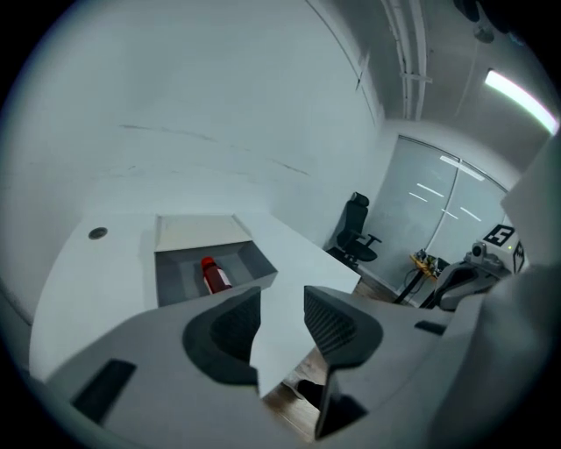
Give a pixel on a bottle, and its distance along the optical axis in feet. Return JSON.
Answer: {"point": [211, 274], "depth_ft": 0.7}
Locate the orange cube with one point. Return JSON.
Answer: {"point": null}
